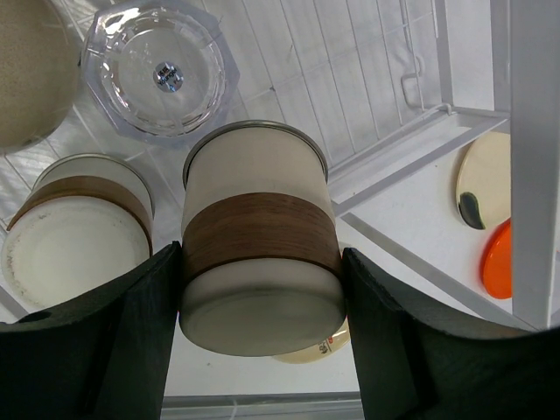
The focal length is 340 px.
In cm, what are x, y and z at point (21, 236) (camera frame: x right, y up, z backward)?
(-11.6, -1.1, -15.2)

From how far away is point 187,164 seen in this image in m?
0.162

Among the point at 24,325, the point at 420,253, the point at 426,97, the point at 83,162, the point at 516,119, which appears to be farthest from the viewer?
the point at 420,253

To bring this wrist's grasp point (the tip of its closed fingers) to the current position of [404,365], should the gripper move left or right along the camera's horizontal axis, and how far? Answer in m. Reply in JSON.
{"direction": "right", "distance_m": 0.035}

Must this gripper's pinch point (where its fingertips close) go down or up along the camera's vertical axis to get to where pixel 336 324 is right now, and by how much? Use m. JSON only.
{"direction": "down", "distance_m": 0.024}

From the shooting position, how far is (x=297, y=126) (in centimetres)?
32.6

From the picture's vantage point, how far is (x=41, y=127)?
185 mm

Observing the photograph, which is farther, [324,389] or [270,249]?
[324,389]

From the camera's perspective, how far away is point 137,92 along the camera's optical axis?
0.489 ft

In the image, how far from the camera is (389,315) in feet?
0.293

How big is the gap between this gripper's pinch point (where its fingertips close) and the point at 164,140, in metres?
0.071

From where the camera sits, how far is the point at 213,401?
1.339 feet

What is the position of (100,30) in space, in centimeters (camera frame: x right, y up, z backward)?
(-7.1, 7.3, -13.5)

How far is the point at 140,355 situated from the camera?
0.100 m

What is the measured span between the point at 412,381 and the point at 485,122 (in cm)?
27.7

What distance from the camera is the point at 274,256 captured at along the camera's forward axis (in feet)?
0.376

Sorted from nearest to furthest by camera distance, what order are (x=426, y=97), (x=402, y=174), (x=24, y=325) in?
(x=24, y=325)
(x=402, y=174)
(x=426, y=97)

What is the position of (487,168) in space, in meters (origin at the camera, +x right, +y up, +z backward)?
(0.273, 0.057, -0.444)

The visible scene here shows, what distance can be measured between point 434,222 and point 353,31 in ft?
0.859

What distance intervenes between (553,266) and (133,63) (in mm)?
179

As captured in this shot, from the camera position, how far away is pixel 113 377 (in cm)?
8.5

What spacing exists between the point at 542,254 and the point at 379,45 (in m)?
0.274

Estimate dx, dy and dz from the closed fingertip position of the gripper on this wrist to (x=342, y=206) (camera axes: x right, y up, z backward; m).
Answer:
(0.053, 0.022, -0.106)

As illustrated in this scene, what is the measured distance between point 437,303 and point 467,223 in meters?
0.422

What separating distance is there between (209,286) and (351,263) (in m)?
0.053

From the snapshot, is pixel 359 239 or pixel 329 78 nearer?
pixel 329 78

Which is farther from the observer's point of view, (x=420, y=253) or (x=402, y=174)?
(x=420, y=253)
